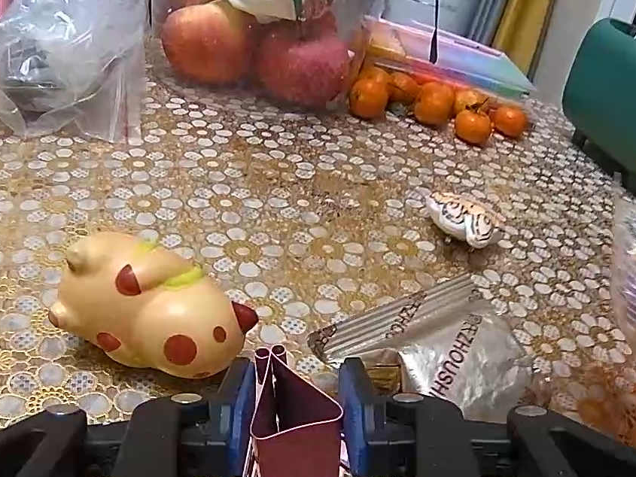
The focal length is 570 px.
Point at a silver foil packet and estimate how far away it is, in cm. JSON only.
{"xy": [461, 351], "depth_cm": 20.7}
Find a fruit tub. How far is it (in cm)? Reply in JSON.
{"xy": [271, 29], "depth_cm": 43.7}
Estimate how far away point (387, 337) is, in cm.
21.5
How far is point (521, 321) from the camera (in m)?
0.297
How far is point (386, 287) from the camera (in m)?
0.301
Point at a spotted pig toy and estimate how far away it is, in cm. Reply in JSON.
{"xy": [150, 306], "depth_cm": 19.9}
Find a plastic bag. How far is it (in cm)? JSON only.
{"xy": [61, 66], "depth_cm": 34.5}
